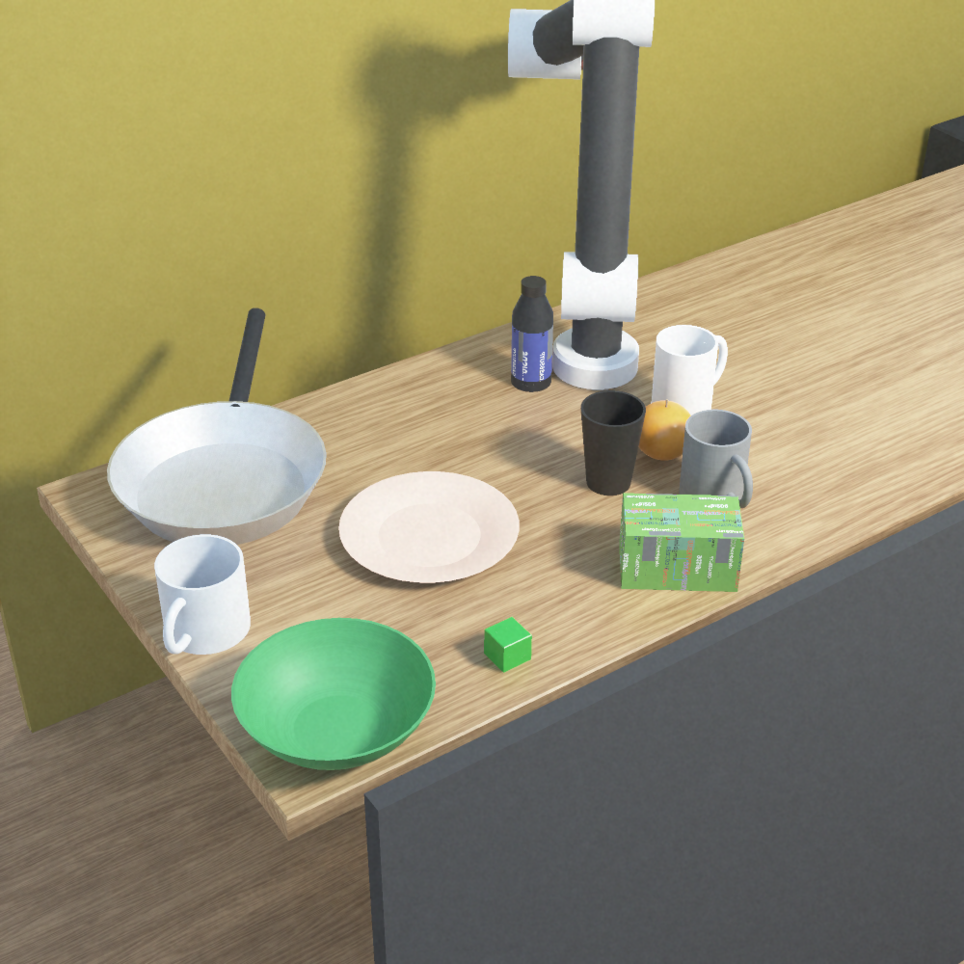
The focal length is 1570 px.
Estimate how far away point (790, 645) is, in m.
1.35
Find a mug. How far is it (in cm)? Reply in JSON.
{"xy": [203, 608], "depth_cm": 151.2}
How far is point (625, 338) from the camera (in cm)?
196.2
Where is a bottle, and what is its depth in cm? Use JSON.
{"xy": [532, 337], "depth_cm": 188.1}
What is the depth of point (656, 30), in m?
2.31
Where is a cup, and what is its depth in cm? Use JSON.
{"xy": [611, 440], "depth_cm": 170.2}
